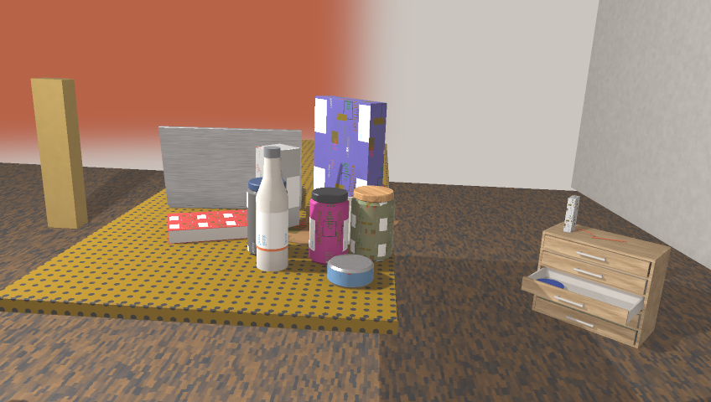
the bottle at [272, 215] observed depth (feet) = 3.2
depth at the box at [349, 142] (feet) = 4.4
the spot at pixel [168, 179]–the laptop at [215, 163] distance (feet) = 0.4
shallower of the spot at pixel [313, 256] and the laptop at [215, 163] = spot at pixel [313, 256]
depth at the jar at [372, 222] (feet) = 3.4
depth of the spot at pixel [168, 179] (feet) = 4.4
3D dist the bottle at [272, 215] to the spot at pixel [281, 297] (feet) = 0.5
